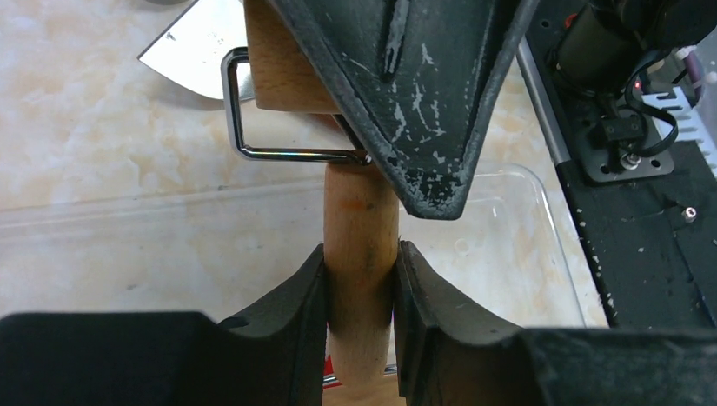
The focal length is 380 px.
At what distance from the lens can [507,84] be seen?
0.309 metres

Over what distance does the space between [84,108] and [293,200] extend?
17.9 centimetres

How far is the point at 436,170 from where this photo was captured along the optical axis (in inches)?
3.23

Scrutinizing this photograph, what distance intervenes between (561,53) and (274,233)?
0.259 m

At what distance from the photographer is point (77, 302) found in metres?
0.236

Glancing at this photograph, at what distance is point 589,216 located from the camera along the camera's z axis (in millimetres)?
266

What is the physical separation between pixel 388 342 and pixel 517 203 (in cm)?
18.6

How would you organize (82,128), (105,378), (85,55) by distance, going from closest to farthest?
(105,378) < (82,128) < (85,55)

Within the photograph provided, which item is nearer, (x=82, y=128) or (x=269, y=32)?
(x=269, y=32)

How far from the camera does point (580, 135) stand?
0.281m

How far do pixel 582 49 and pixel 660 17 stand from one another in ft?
0.224

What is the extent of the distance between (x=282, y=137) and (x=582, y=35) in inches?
9.08

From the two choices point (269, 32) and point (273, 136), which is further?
point (273, 136)

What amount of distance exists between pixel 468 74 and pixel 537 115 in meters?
0.262

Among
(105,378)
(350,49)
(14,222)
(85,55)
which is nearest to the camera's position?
(105,378)

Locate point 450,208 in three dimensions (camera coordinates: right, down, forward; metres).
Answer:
(0.021, 0.001, 0.086)

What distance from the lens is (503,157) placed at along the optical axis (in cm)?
28.4

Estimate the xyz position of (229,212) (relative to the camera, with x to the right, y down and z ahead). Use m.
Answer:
(-0.089, 0.007, 0.261)

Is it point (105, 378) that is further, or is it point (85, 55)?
point (85, 55)

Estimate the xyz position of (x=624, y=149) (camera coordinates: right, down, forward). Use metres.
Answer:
(0.198, -0.039, 0.272)

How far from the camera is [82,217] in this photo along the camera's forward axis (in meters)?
0.256

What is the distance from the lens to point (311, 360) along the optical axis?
0.077 meters

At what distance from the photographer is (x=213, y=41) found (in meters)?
0.290
